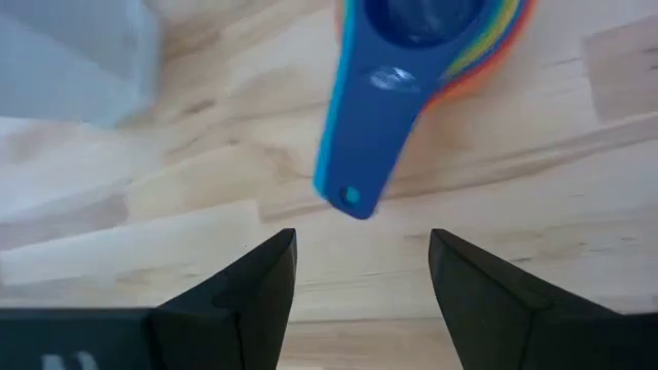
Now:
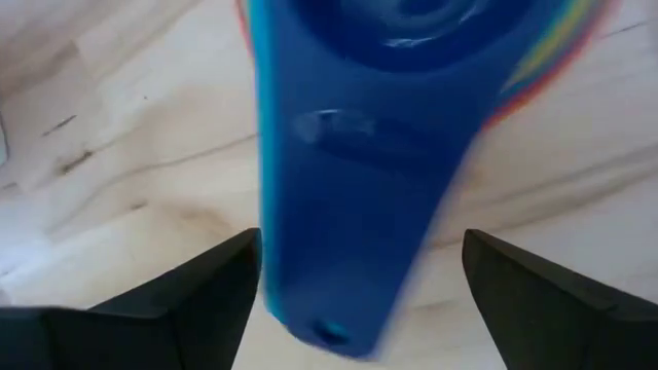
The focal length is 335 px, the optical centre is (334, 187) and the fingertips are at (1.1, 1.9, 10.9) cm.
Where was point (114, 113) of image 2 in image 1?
[234, 78]
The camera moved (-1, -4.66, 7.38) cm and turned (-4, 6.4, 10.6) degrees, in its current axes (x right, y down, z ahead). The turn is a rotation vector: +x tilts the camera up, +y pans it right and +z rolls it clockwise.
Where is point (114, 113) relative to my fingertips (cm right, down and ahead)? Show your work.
Same point in image 1: (234, 78)
Lens distortion: small
With the camera's turn undone = (234, 78) rotated by (4, -6.4, -10.6) degrees = (167, 72)
Disparity in x = 167 - 114 = 53 px
Pixels from centre = 167 - 334 = -167 px
Depth = (focal length * move right - pixels from centre * move ahead) / disparity = (335 * (-1) - (-167) * 7.38) / 53 = (-335 - (-1232.46)) / 53 = 897.46 / 53 = 16.9 cm
Right of the camera ~ -11.3 cm
Down from the camera ~ -3.8 cm
From the fingertips = (right, down, depth) - fingertips = (-11.3, -3.8, 16.9) - (1.1, 1.9, 10.9) = (-12.4, -5.7, 6.0) cm
Between the fingers? no
